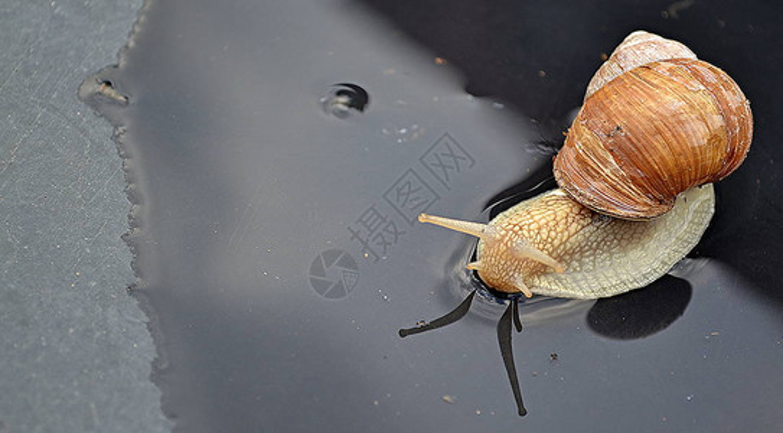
Question: please estimate depth for the small bubble
Answer: approximately 24 centimeters

Question: Could you estimate how far pixel (72, 44) is from the camera?
Answer: approximately 24 centimeters

Question: Estimate depth: the brown spiral shell.
Answer: approximately 22 centimeters

Question: Pixel (636, 348) is how far from the camera?
Answer: approximately 23 centimeters

Question: Can you measure the brown spiral shell at (652, 130) to the small bubble at (345, 100)?
Answer: approximately 6 centimeters

